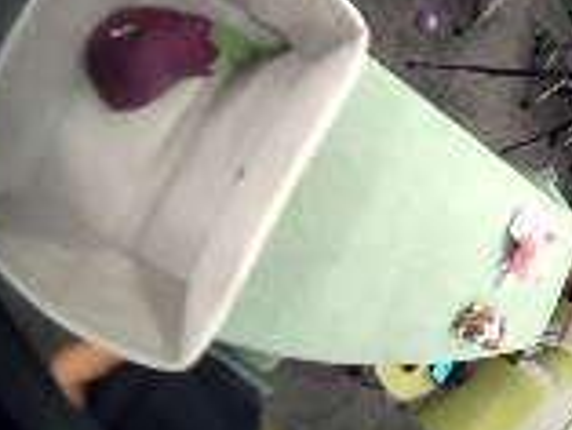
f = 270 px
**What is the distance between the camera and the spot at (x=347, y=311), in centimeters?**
Around 46.1 centimeters

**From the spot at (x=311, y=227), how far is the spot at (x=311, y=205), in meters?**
Around 0.033 meters

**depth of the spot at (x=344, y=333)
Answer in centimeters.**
Around 47.1 centimeters

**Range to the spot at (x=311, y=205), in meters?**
Around 0.422 meters

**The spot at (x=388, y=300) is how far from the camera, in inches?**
Around 19.0 inches

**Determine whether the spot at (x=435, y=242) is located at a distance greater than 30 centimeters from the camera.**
Yes

